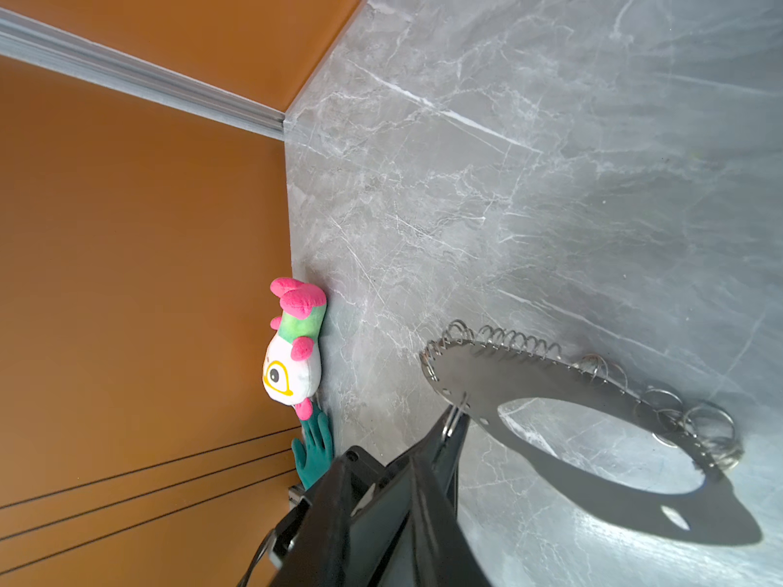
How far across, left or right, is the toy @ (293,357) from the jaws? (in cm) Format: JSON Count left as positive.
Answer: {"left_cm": 13.0}
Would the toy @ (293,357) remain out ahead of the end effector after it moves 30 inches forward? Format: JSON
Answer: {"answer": false}
